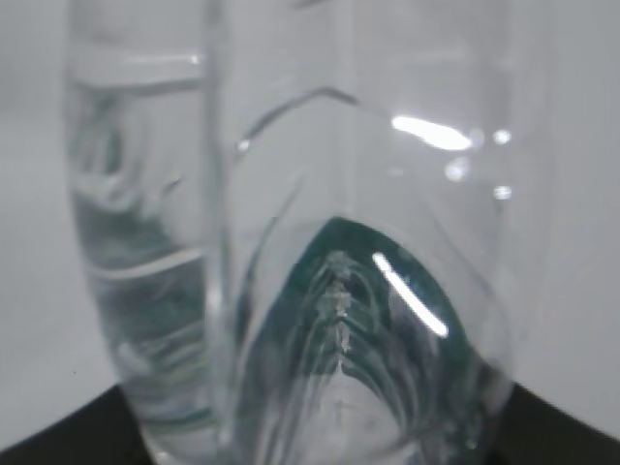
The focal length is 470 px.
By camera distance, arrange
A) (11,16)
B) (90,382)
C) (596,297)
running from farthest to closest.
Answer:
(596,297) > (90,382) > (11,16)

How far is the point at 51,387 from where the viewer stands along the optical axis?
22.6cm

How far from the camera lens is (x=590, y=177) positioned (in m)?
0.336

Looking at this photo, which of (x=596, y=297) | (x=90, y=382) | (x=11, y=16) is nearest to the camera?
(x=11, y=16)

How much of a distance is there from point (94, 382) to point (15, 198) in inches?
4.55

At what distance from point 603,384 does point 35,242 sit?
1.197 feet

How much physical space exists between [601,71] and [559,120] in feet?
0.139

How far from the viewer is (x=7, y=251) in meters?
0.194

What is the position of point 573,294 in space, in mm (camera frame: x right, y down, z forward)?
(184, 56, 337)

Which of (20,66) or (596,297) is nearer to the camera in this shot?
(20,66)

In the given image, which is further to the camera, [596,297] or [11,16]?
[596,297]

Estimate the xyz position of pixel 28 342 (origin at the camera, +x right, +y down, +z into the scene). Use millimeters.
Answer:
(-124, 56, 210)

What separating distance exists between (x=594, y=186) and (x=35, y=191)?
0.341 meters

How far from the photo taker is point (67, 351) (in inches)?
9.26

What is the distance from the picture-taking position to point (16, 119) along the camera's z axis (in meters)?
0.194

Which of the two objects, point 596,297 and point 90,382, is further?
point 596,297

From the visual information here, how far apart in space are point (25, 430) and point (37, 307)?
0.054 metres

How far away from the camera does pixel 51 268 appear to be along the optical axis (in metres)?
0.220

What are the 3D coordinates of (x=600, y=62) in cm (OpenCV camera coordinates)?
(20.3, -10.7, 33.7)

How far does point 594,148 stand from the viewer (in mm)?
337

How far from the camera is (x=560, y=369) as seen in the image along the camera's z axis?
0.339 m

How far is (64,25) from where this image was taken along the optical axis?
216mm

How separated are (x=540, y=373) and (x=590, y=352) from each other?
37 millimetres
